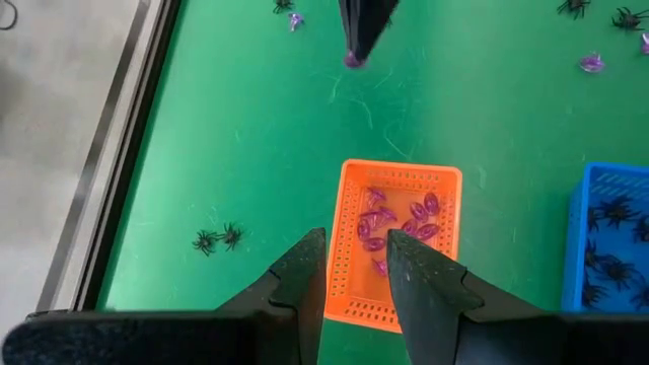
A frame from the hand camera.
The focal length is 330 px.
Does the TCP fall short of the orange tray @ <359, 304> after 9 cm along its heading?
yes
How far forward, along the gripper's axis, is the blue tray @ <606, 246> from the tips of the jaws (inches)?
approximately 6.7 in
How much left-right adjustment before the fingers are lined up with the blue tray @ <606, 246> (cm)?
right by 25.1 cm
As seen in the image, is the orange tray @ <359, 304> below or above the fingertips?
below
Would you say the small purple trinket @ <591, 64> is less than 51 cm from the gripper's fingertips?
yes
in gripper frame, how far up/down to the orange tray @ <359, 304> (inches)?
down by 6.8 in
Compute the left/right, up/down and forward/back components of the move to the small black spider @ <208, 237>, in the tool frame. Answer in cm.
left by 15.9 cm, down by 14.5 cm, forward by 26.3 cm
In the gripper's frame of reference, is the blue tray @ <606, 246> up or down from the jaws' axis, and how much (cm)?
down by 10.3 cm
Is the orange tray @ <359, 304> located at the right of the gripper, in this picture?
yes
